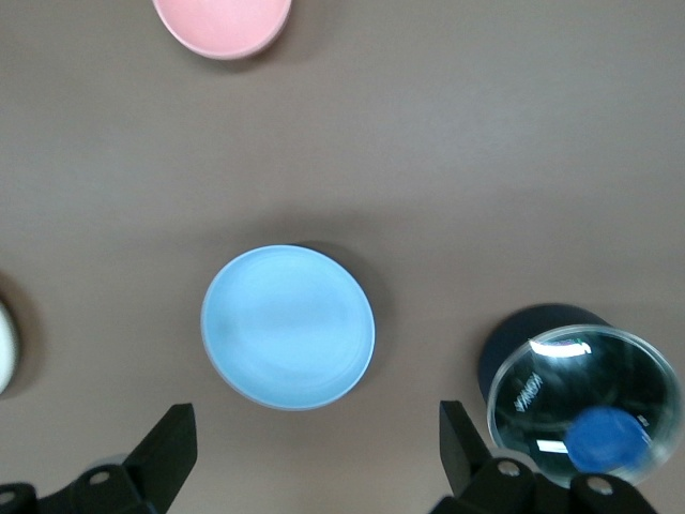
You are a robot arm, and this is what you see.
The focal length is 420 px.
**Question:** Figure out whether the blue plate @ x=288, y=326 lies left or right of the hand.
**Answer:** left

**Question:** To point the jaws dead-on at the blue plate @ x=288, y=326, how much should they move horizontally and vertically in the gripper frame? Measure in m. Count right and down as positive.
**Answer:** (-0.05, 0.06)

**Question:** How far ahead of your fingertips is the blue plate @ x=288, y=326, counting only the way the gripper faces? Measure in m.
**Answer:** 0.32

